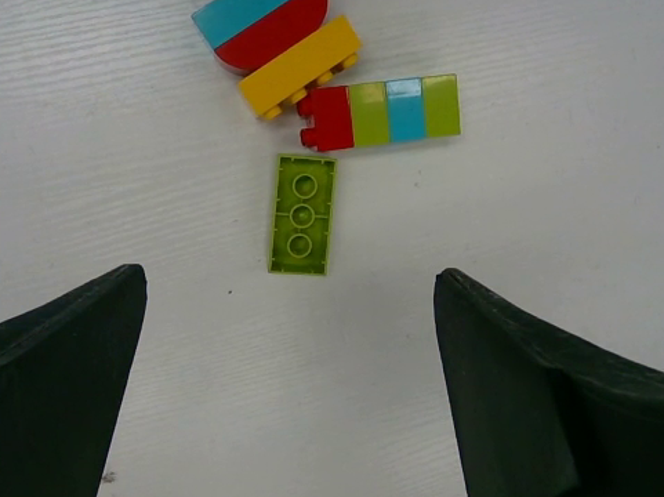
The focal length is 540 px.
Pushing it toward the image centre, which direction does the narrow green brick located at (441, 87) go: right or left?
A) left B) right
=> A)
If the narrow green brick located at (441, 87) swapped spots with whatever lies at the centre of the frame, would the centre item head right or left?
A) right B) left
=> A)
